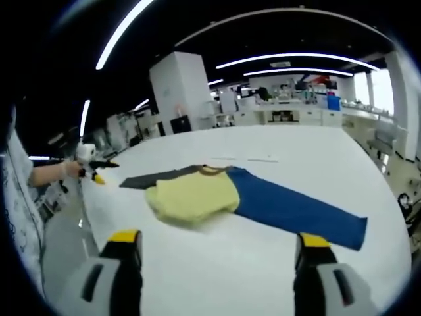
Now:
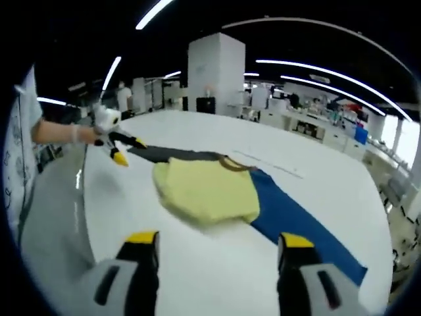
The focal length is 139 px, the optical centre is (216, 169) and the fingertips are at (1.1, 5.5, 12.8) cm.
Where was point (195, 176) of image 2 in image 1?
[180, 189]
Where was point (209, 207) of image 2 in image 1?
[195, 209]
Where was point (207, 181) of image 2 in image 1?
[190, 189]
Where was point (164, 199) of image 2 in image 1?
[158, 213]
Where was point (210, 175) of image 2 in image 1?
[192, 184]
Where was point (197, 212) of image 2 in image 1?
[185, 215]
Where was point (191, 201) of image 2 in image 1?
[179, 209]
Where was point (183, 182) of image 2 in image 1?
[171, 196]
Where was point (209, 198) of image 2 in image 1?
[193, 202]
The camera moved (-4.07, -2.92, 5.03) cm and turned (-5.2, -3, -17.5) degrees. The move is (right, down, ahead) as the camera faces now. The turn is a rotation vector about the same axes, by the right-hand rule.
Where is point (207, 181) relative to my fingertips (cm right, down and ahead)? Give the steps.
In image 1: (190, 189)
Lens distortion: too large to triangulate
Estimated depth ~ 35.3 cm
Right of the camera = (x - centre x) * depth / focal length = (207 - 216) * 35.3 / 139 = -2.3 cm
Down from the camera = (y - centre y) * depth / focal length = (181 - 169) * 35.3 / 139 = 3.0 cm
Offset = (right, down, depth) - fingertips = (-2.3, 3.0, 35.3) - (1.1, 5.5, 12.8) = (-3.4, -2.5, 22.5) cm
Between the fingers? no
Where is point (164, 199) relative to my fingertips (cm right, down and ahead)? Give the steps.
In image 1: (158, 213)
Lens distortion: too large to triangulate
Estimated depth ~ 30.6 cm
Right of the camera ~ -12.3 cm
Down from the camera ~ 7.0 cm
Offset = (right, down, depth) - fingertips = (-12.3, 7.0, 30.6) - (1.1, 5.5, 12.8) = (-13.4, 1.5, 17.8) cm
Between the fingers? no
